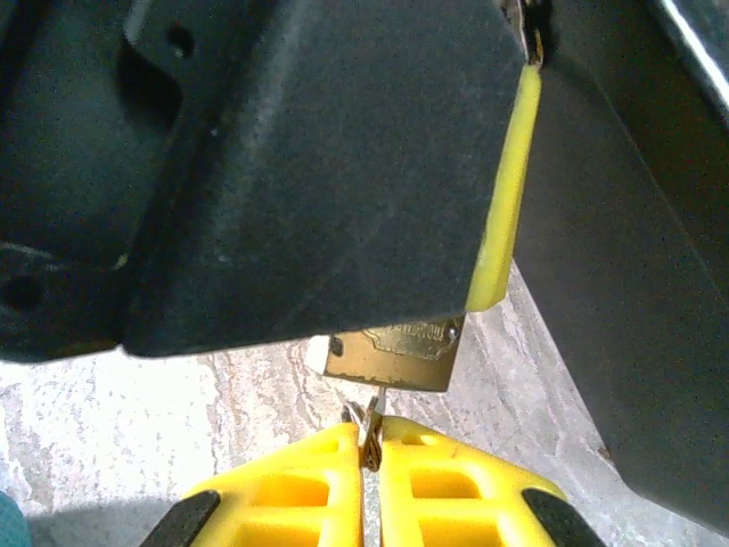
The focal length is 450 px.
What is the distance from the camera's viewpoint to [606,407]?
11.7 cm

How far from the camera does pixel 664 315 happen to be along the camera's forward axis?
0.076 m

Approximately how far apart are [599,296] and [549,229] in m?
0.019

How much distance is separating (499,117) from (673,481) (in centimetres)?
9.6

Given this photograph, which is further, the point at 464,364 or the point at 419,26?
the point at 464,364

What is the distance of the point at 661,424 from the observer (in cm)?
9.3

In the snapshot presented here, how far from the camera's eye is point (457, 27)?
4.7cm

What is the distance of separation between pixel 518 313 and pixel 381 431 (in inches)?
2.73

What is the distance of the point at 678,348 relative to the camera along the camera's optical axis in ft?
0.249

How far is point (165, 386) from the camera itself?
0.129 m

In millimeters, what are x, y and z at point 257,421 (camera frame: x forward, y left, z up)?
(128, 31, -43)

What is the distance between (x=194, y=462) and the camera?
0.125 meters

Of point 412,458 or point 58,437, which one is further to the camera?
point 58,437

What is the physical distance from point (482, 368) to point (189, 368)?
0.086 metres

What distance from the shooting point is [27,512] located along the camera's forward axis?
4.79 inches

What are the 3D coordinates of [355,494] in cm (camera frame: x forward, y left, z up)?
(6.3, 0.2, -3.2)

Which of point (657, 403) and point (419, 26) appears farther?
point (657, 403)

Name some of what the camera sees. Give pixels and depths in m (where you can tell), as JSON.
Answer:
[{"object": "key", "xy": [375, 414]}, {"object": "padlock", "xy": [393, 357], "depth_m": 0.072}]
